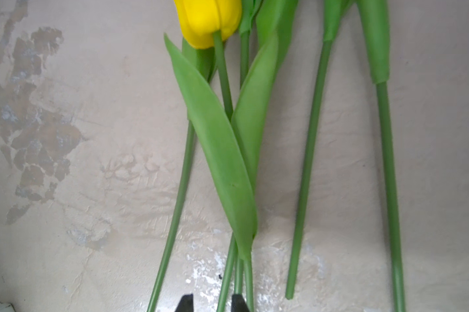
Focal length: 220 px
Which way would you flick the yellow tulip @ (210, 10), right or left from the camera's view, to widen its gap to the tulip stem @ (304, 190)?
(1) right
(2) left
2
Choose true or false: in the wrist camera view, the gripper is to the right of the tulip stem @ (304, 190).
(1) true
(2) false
2
